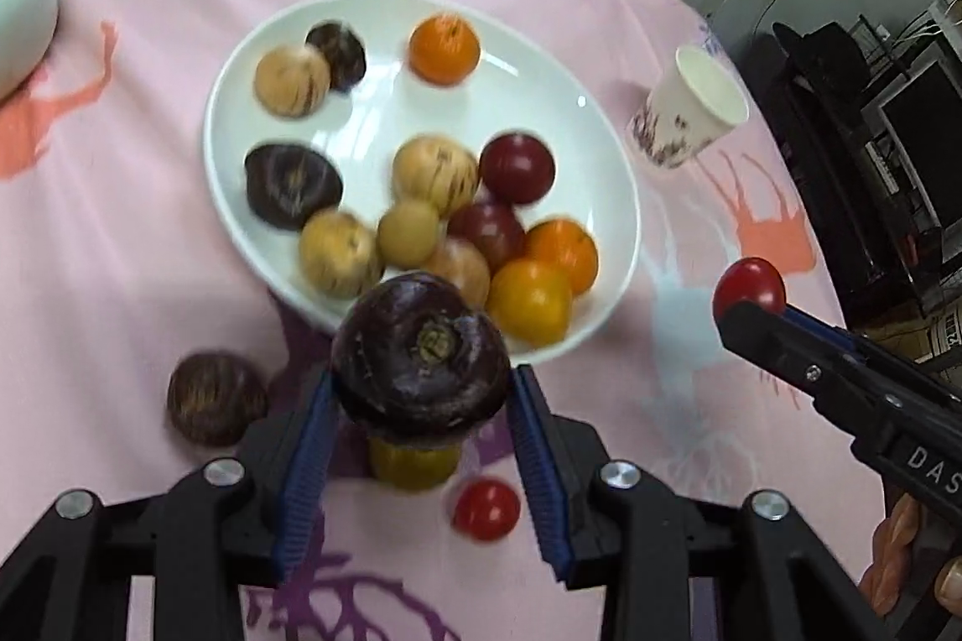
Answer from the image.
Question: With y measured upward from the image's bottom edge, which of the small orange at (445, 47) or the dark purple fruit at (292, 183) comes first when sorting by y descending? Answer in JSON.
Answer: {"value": "the small orange"}

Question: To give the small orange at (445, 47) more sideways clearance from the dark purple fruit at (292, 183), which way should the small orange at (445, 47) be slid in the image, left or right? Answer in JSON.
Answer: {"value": "right"}

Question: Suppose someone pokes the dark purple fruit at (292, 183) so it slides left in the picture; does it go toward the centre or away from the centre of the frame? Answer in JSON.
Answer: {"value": "away from the centre"}

